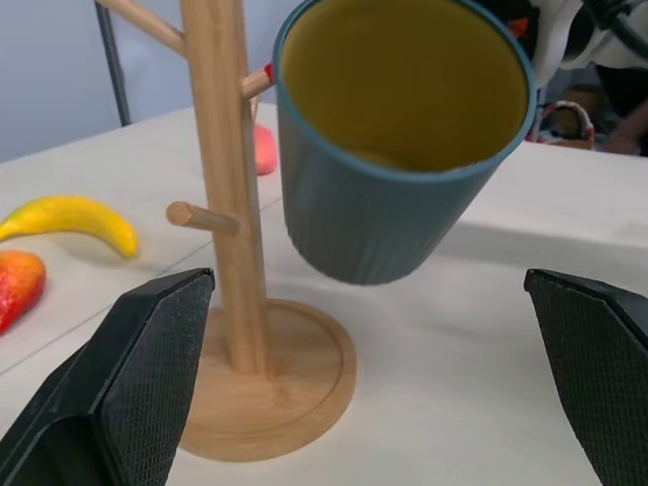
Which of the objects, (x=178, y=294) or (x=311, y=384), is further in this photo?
(x=311, y=384)

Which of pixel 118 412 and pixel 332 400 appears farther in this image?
pixel 332 400

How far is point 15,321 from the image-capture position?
0.327m

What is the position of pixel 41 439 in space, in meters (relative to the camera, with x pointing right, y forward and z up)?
(-0.033, 0.054, -0.023)

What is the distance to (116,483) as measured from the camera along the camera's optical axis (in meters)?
0.061

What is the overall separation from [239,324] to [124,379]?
0.193m

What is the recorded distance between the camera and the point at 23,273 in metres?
0.327

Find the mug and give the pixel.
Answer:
(399, 146)

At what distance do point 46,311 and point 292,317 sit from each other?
18.4 centimetres

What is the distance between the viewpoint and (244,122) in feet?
0.659

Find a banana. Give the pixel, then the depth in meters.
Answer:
(67, 219), 0.433 meters

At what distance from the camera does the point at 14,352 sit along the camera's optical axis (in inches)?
11.89

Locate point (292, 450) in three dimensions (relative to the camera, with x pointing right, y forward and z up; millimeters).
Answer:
(-16, 236, -107)

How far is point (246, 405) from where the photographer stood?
249 millimetres

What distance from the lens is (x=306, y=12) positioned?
0.156 meters

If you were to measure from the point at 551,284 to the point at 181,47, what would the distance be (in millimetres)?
162

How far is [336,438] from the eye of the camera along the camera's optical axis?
0.244m

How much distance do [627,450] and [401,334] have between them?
0.252m

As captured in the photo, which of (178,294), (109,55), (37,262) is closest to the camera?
(178,294)
